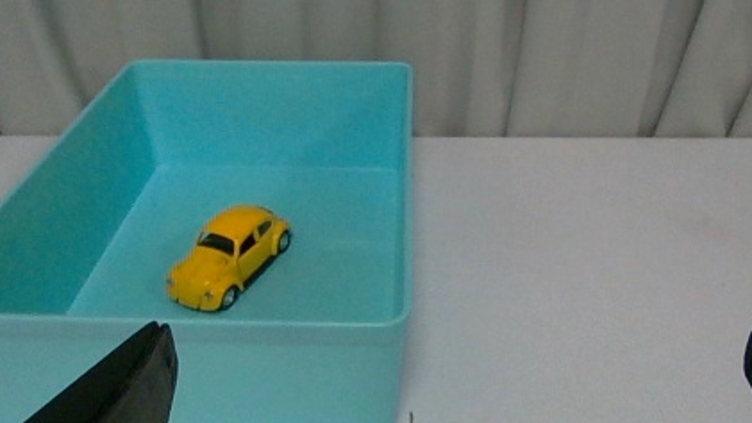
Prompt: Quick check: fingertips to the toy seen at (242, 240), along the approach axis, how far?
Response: It's 305 mm.

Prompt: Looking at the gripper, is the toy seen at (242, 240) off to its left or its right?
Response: Left, that's it.

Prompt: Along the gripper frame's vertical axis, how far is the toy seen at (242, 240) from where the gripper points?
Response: It's 198 mm down.

